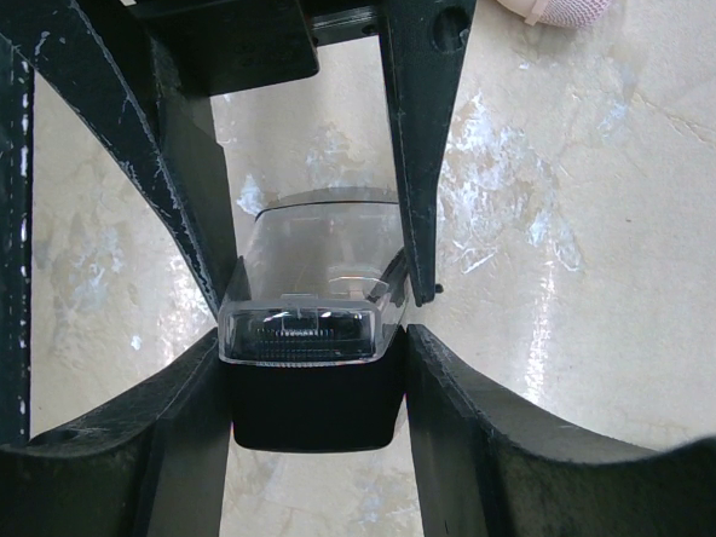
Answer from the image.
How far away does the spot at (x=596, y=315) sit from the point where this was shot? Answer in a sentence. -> The spot at (x=596, y=315) sits 31.5 centimeters from the camera.
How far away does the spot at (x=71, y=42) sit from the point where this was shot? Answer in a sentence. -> The spot at (x=71, y=42) sits 10.6 centimeters from the camera.
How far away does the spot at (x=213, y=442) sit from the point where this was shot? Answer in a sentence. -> The spot at (x=213, y=442) sits 10.7 centimeters from the camera.
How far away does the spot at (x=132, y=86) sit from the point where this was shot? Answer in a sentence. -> The spot at (x=132, y=86) sits 11.6 centimeters from the camera.
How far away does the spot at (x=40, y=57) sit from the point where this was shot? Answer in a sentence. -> The spot at (x=40, y=57) sits 10.7 centimeters from the camera.
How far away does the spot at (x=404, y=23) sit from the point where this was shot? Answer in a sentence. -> The spot at (x=404, y=23) sits 11.0 centimeters from the camera.
